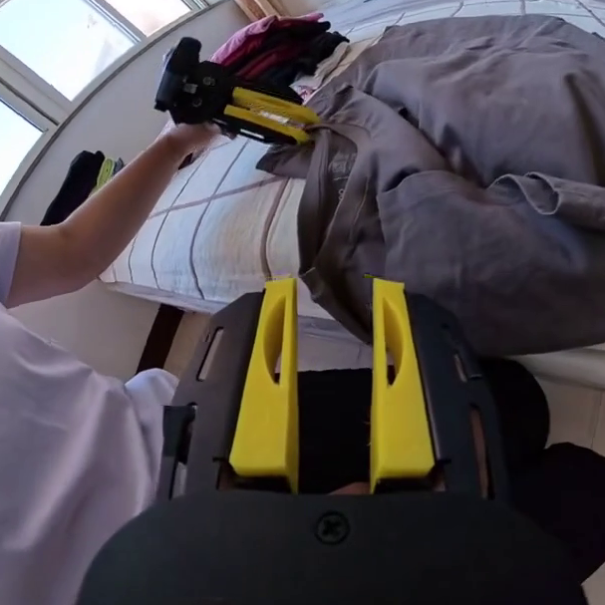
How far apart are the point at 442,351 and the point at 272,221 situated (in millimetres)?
304

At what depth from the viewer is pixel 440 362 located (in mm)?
76

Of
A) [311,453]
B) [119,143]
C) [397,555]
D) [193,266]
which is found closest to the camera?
[397,555]

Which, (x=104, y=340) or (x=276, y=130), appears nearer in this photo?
(x=276, y=130)

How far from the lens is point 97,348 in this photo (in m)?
1.242

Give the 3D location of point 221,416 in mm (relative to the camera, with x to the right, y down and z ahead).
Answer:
(-22, 30, 70)

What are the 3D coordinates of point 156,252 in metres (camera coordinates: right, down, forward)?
(-0.335, -0.115, 0.596)

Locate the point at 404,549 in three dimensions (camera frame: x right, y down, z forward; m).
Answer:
(0.017, 0.045, 0.036)

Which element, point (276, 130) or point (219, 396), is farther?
point (276, 130)

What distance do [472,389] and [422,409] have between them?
0.057 ft

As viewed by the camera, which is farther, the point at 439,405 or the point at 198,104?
the point at 198,104

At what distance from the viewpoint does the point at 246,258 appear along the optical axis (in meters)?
0.381

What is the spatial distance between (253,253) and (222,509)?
343 millimetres

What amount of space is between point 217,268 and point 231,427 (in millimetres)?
396

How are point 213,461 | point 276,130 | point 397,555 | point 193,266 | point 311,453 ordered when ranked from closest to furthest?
point 397,555, point 213,461, point 311,453, point 276,130, point 193,266

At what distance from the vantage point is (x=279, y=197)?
0.353 m

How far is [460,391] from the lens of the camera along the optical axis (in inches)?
2.66

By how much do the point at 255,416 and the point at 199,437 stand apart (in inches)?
0.63

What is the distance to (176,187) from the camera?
0.693 m

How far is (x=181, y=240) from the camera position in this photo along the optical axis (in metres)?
0.521

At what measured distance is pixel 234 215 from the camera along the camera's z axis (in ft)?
1.353

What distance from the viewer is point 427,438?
59mm

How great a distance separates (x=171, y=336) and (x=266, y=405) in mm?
1732
